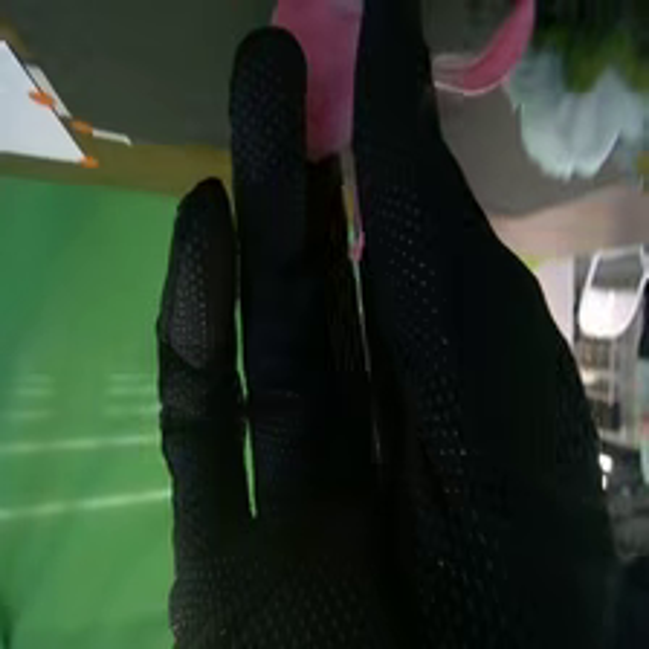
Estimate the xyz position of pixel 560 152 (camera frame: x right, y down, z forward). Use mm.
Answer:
(89, -37, 124)

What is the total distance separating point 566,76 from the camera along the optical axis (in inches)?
4.70

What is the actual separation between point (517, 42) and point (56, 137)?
0.302 metres

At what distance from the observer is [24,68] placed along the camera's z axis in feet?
0.585

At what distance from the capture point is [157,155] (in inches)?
10.42

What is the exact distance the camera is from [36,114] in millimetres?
218

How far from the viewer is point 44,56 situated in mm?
168

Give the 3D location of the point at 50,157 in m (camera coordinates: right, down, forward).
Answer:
(-0.235, -0.079, 0.275)

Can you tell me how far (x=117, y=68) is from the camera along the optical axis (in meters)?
0.174

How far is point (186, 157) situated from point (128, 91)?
7.4cm

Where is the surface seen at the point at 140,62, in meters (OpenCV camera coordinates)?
(-0.099, -0.078, 0.172)

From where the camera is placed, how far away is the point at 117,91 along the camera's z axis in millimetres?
193

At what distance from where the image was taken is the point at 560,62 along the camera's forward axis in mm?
121

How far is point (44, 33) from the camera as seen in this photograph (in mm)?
154
